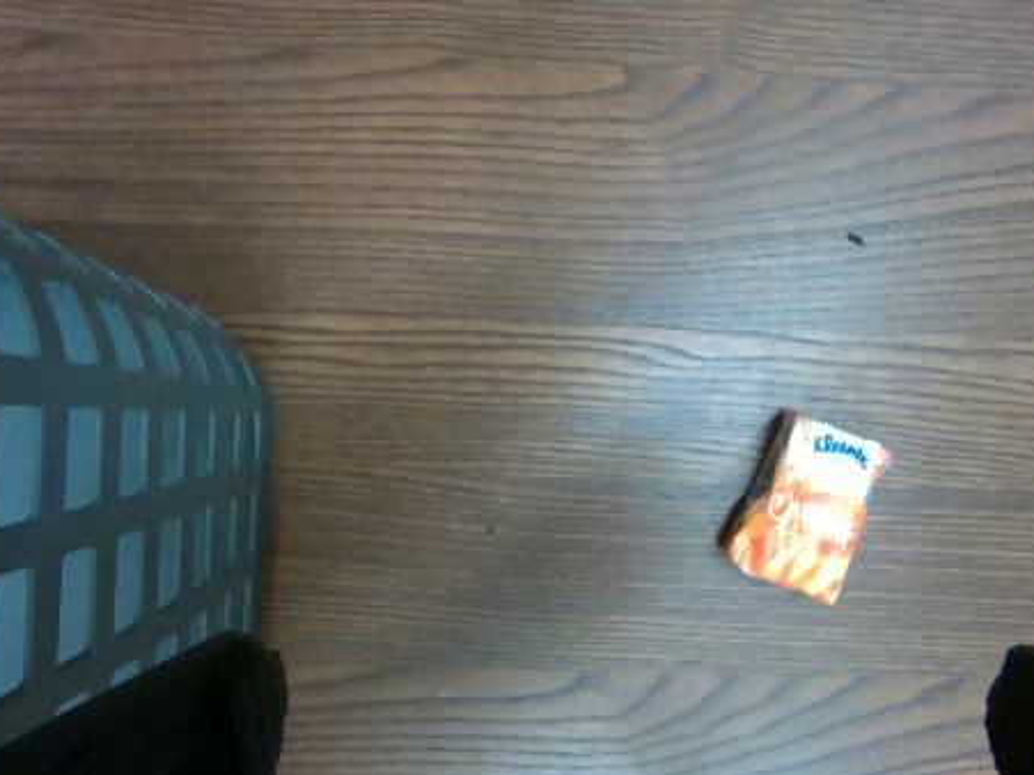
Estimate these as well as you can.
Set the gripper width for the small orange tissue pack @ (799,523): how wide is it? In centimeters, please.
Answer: 4.9 cm
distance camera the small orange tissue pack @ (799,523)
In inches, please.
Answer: 12.8 in
